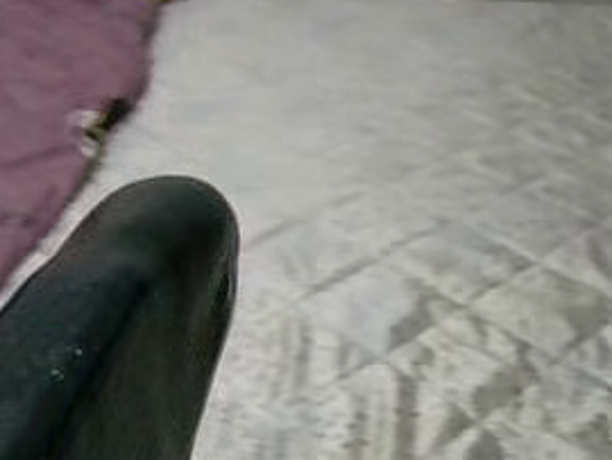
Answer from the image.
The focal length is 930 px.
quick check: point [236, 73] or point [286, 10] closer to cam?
point [236, 73]
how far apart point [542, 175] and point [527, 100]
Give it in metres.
0.180 m
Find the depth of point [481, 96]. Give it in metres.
1.060 m
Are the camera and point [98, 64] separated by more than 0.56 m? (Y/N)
Y
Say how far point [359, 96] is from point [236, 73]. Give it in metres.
0.161 m
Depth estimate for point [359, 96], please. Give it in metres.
1.066 m
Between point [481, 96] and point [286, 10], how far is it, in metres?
0.381 m
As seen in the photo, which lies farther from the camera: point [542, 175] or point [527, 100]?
point [527, 100]
